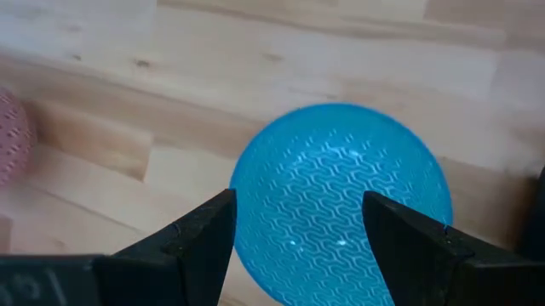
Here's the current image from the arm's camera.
1. what sideways move puts the gripper in line with the blue bowl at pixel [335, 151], in cm?
right: 2.2 cm
2. how far ahead along the gripper direction is the blue bowl
[cm]
4.0 cm
